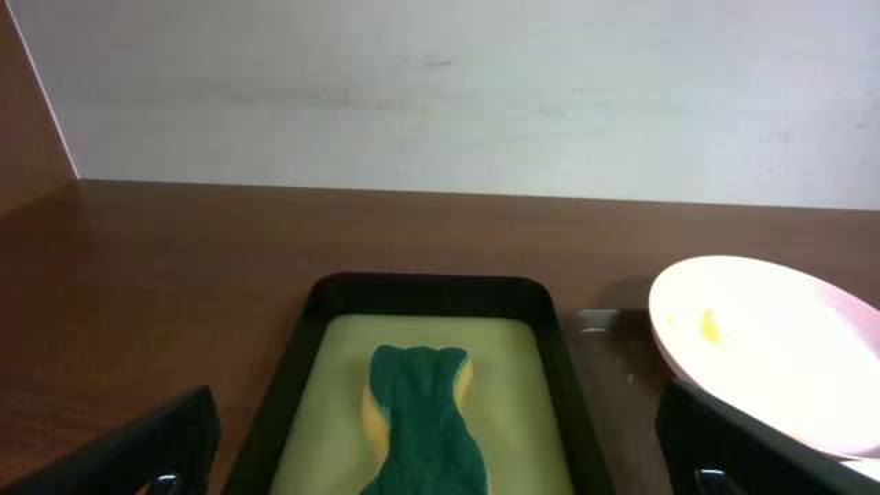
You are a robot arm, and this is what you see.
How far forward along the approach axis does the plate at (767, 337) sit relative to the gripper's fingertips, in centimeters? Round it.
22 centimeters

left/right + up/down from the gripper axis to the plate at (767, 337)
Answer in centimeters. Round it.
Right by 27 centimeters, then down by 15 centimeters

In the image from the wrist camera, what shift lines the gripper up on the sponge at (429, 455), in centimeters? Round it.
Left by 1 centimeter, down by 13 centimeters

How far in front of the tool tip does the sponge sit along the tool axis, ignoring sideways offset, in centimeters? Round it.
10 centimeters

